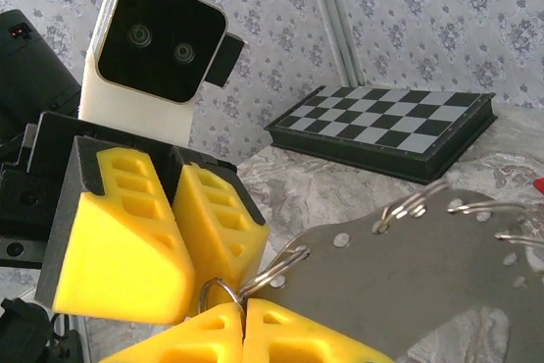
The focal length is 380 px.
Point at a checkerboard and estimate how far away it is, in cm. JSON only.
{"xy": [417, 128], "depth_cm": 56.9}
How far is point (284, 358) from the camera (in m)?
0.072
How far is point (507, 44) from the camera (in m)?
0.569
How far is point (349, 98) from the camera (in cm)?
74.2
